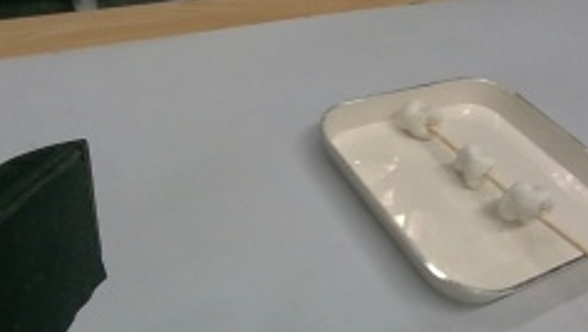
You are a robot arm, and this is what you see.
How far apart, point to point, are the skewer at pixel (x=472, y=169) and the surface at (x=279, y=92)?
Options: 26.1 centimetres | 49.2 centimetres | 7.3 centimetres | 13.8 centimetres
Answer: 13.8 centimetres
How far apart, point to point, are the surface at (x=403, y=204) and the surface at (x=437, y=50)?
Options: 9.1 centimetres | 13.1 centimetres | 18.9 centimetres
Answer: 18.9 centimetres
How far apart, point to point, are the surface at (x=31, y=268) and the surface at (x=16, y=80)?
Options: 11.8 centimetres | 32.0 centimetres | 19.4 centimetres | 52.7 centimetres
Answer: 32.0 centimetres
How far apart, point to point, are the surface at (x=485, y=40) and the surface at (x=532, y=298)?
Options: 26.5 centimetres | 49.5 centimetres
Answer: 26.5 centimetres
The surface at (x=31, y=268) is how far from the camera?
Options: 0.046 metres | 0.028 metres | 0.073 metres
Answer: 0.073 metres
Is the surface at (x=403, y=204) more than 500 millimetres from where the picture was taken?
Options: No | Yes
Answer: No
